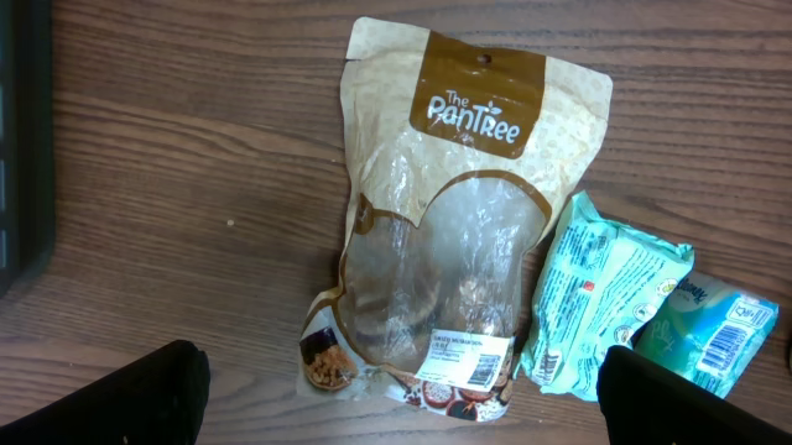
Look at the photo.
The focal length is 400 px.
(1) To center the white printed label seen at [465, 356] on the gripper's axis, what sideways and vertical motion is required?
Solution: Right by 4.0 cm / down by 9.7 cm.
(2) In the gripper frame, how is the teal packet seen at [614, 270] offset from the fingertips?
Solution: Right by 12.2 cm / down by 5.1 cm / forward by 12.0 cm.
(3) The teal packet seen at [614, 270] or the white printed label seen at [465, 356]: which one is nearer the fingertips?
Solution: The white printed label.
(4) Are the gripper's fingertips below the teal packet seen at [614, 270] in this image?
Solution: Yes.
